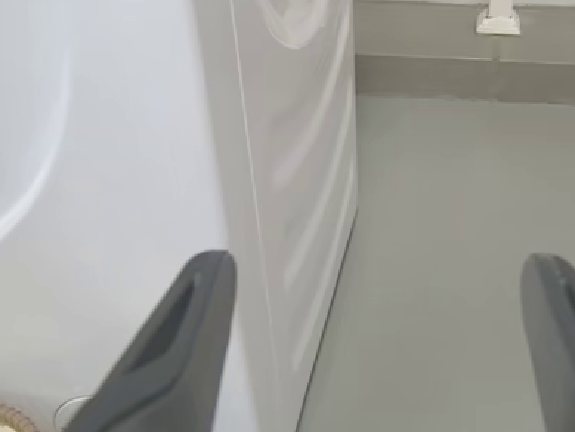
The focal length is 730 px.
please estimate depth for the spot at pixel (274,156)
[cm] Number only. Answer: 52.8
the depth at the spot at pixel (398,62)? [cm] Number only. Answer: 123.2
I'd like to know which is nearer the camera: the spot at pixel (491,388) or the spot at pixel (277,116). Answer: spot at pixel (277,116)
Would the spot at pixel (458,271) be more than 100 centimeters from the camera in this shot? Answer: No.
